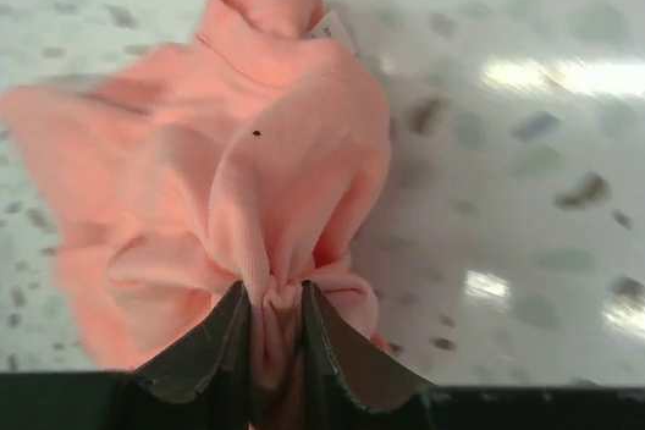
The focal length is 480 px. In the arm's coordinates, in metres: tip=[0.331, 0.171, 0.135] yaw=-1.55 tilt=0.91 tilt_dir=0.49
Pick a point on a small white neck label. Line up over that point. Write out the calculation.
Small white neck label: pixel (336, 23)
Going straight down, the gripper lands at: (393, 252)
Gap right in the image ≈ -0.025 m
Gap up in the image ≈ 0.113 m
Image right, in the arm's axes = (cos(yaw), sin(yaw)) = (cos(-1.55), sin(-1.55)) = (0.021, -1.000)
Image up, in the arm's axes = (-sin(yaw), cos(yaw)) = (1.000, 0.021)
Move = gap right * image right + gap up * image up = -0.025 * (0.021, -1.000) + 0.113 * (1.000, 0.021) = (0.112, 0.027) m
New position = tip + move = (0.331, 0.171) + (0.112, 0.027) = (0.443, 0.198) m
Length of the move = sqrt(0.112^2 + 0.027^2) = 0.115 m
Lined up already (within 0.02 m)? 0.115 >= 0.02, so no
